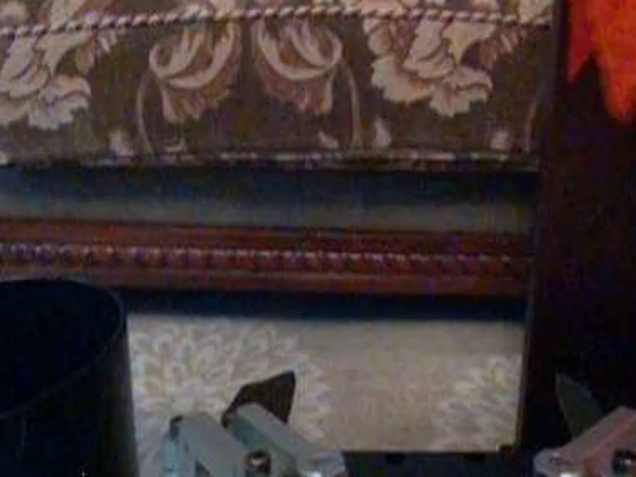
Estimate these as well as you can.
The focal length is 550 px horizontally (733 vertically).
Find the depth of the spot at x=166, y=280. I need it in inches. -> 39.3 inches
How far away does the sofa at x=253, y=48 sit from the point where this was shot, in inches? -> 32.5 inches
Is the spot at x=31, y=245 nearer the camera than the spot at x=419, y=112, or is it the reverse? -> The spot at x=419, y=112
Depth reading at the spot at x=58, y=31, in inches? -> 33.5 inches
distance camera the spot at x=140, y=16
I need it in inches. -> 33.2 inches
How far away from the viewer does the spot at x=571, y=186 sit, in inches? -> 21.0 inches
